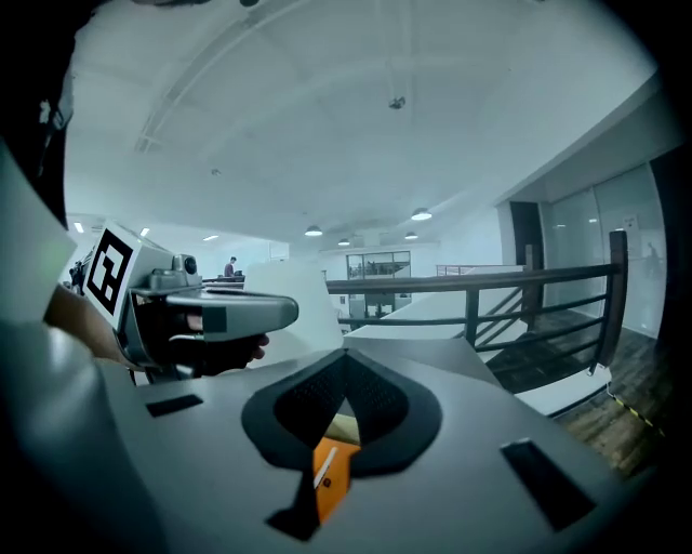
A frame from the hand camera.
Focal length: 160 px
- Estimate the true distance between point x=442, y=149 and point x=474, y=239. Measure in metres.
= 2.34
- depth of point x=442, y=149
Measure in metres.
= 2.81
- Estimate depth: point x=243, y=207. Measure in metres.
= 4.12
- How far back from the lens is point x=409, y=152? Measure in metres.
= 2.97
